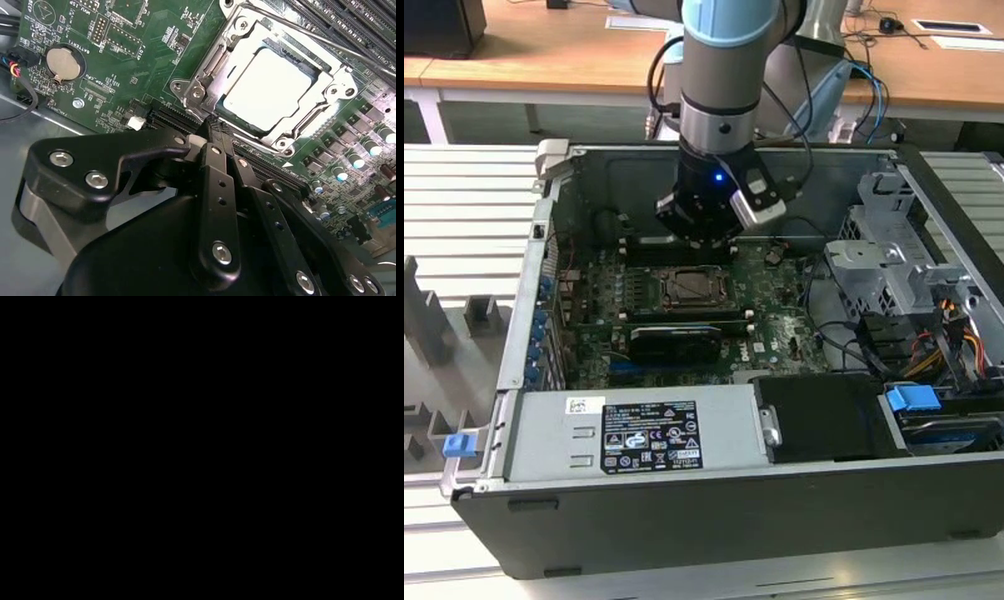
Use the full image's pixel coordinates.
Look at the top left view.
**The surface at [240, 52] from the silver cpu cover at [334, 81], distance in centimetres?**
They're about 6 centimeters apart.

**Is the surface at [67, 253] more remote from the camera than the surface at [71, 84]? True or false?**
False

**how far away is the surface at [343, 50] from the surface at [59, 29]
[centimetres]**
It comes to 16 centimeters.

